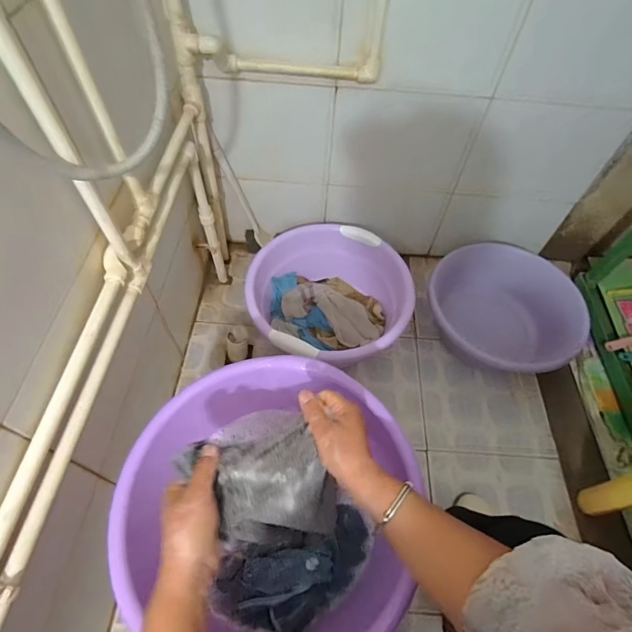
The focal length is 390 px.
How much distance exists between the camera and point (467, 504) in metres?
0.786

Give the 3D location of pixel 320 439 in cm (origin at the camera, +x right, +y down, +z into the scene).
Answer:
(0.5, 13.3, 42.3)

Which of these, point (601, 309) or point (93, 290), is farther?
point (601, 309)

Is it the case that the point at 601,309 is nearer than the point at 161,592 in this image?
No

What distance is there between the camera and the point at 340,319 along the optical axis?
3.288 feet

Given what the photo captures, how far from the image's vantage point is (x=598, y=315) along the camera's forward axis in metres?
1.028

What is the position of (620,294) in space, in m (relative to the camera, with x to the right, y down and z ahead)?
(0.833, -0.059, 1.079)

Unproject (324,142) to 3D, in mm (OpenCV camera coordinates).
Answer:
(19, -404, 920)

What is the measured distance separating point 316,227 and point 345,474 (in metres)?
0.759

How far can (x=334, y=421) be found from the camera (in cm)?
43.5

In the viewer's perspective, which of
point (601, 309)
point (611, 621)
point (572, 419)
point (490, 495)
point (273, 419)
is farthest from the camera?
point (601, 309)

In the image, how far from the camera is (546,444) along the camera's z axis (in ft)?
2.920

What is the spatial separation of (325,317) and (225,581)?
64.5cm

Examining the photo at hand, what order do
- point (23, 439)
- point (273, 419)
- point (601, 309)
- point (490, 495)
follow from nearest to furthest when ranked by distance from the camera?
point (23, 439) → point (273, 419) → point (490, 495) → point (601, 309)

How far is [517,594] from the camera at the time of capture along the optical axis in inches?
11.92

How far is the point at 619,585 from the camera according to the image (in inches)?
12.38

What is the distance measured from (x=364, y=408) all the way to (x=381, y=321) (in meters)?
0.494

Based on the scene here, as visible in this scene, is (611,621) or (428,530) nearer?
(611,621)

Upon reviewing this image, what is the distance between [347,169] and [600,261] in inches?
29.23

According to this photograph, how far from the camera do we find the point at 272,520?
1.466ft

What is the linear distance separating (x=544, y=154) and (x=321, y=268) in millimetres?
613

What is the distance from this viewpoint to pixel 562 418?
93.0 centimetres

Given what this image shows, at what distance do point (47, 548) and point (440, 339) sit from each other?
0.886 m
